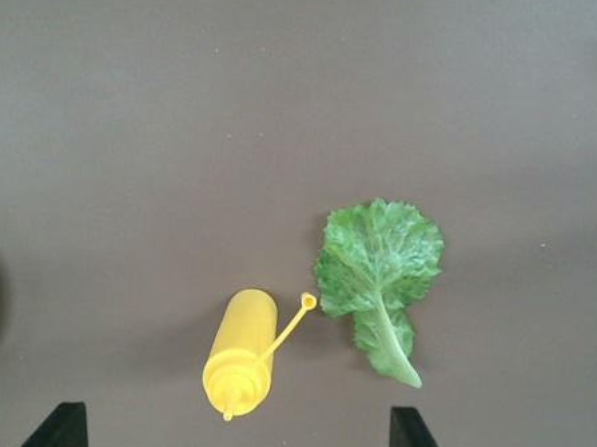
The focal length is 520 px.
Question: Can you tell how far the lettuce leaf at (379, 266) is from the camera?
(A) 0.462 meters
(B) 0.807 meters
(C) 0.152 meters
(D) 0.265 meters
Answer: (A) 0.462 meters

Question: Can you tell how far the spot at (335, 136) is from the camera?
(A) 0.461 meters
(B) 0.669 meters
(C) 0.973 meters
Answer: (A) 0.461 meters

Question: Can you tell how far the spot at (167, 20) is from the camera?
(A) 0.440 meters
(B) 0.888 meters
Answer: (A) 0.440 meters

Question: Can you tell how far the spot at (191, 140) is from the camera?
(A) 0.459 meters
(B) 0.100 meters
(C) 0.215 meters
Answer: (A) 0.459 meters

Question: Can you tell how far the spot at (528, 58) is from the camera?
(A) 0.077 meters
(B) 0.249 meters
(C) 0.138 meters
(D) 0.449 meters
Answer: (D) 0.449 meters

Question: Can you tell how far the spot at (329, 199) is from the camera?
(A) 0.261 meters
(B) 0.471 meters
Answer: (B) 0.471 meters

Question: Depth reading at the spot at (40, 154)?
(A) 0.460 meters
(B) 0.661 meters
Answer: (A) 0.460 meters

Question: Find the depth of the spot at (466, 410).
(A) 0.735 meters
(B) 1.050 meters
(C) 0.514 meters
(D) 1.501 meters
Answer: (C) 0.514 meters

